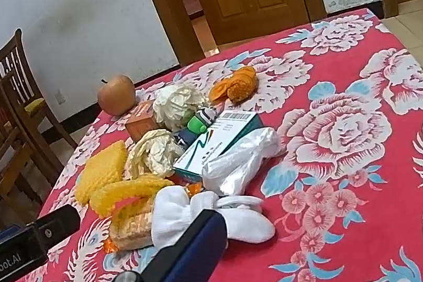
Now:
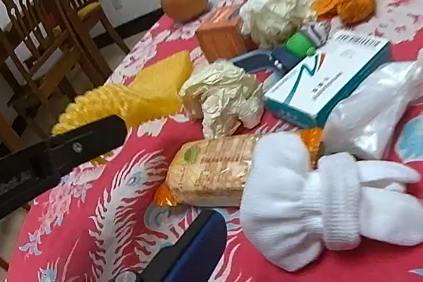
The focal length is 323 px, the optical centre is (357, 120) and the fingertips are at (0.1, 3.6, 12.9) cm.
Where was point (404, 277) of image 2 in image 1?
[265, 271]
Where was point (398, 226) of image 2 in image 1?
[242, 227]
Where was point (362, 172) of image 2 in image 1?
[221, 202]
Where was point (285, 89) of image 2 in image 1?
[186, 159]
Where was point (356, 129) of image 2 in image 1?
[220, 178]
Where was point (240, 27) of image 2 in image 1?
[155, 118]
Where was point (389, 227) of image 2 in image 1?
[236, 228]
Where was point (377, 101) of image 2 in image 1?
[236, 159]
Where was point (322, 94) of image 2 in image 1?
[207, 159]
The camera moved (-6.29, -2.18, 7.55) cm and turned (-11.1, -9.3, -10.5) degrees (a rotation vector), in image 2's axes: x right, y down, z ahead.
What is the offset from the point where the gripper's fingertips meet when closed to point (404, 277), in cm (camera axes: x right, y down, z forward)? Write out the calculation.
Same point in image 1: (265, 271)
Lens distortion: too large to triangulate
Estimated depth ≈ 13.5 cm
Right of the camera ≈ 2.2 cm
Down from the camera ≈ 7.2 cm
From the fingertips = (right, down, depth) − fingertips = (2.2, 7.2, 13.5) − (0.1, 3.6, 12.9) = (2.1, 3.6, 0.6) cm
Between the fingers? no
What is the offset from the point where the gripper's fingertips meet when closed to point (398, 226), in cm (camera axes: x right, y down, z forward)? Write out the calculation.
Same point in image 1: (242, 227)
Lens distortion: too large to triangulate
Estimated depth ≈ 13.8 cm
Right of the camera ≈ 1.9 cm
Down from the camera ≈ 4.7 cm
From the fingertips = (right, down, depth) − fingertips = (1.9, 4.7, 13.8) − (0.1, 3.6, 12.9) = (1.8, 1.1, 0.9) cm
Between the fingers? maybe
